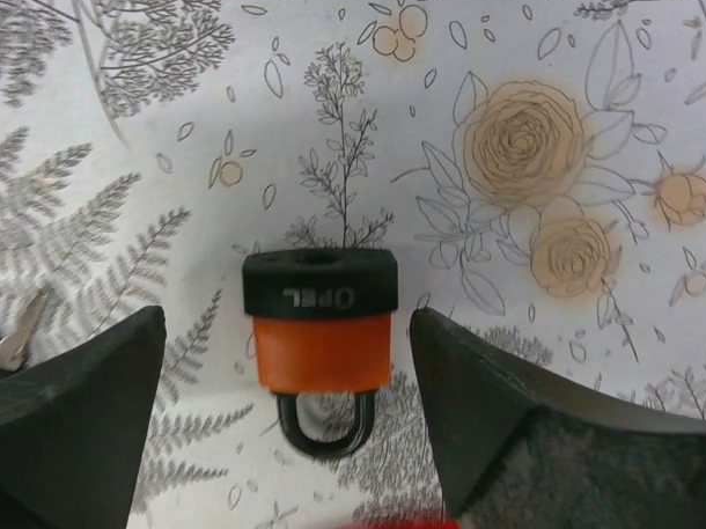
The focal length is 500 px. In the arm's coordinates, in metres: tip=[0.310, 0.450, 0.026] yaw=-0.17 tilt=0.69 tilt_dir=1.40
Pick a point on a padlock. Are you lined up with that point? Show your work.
Padlock: pixel (321, 292)
Going straight down, the gripper lands at: (287, 318)
Error right in the image ≈ 0.009 m
Error up in the image ≈ 0.010 m
Image right, in the arm's axes = (cos(yaw), sin(yaw)) = (cos(-0.17), sin(-0.17)) = (0.986, -0.169)
Image up, in the arm's axes = (-sin(yaw), cos(yaw)) = (0.169, 0.986)
Move = error right × image right + error up × image up = 0.009 × (0.986, -0.169) + 0.010 × (0.169, 0.986) = (0.011, 0.008) m
New position = tip + move = (0.310, 0.450) + (0.011, 0.008) = (0.321, 0.458) m
Length of the move = √(0.011² + 0.008²) = 0.014 m
Lined up (within 0.02 m)? 0.014 < 0.02, so yes
